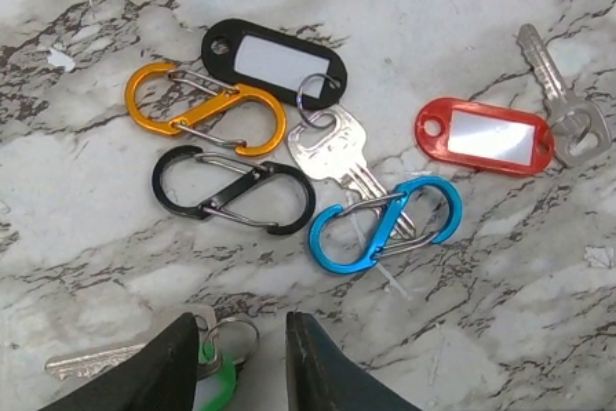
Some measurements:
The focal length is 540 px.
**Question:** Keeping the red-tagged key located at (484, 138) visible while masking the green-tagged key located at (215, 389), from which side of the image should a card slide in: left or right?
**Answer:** left

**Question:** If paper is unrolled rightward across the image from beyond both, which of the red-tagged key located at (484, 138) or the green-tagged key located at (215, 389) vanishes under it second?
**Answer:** the red-tagged key

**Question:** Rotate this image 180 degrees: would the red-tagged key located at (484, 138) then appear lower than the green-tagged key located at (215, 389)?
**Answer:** yes

